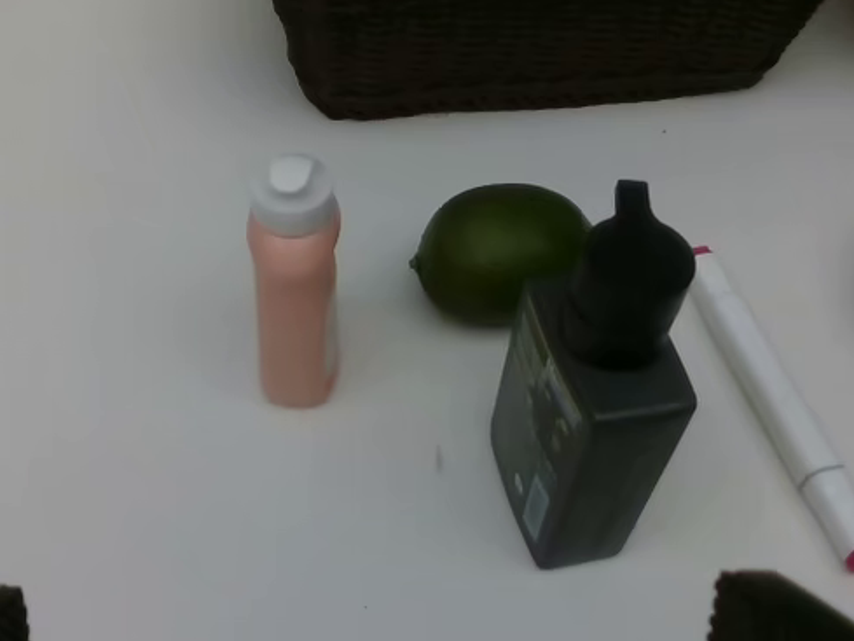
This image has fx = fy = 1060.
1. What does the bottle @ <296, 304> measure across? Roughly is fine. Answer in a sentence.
A gripper closing on the bottle @ <296, 304> needs an opening of about 29 mm.
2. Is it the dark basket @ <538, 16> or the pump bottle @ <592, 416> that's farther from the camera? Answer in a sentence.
Of the dark basket @ <538, 16> and the pump bottle @ <592, 416>, the one sitting further away is the dark basket.
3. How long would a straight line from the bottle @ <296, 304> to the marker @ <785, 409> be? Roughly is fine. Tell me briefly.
Straight-line distance, the bottle @ <296, 304> to the marker @ <785, 409>: 201 mm.
